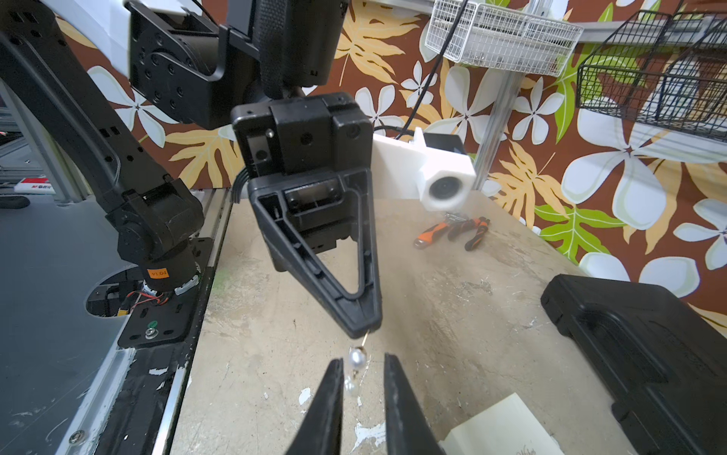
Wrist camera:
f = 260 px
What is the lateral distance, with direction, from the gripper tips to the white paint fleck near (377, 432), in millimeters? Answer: 15 mm right.
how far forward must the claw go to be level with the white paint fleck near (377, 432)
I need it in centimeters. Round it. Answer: 9 cm ahead.
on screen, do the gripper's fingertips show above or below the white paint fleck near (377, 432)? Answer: In the camera image, the gripper's fingertips are above the white paint fleck near (377, 432).
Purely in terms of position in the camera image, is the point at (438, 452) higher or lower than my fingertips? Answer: The point at (438, 452) is lower in the camera image.
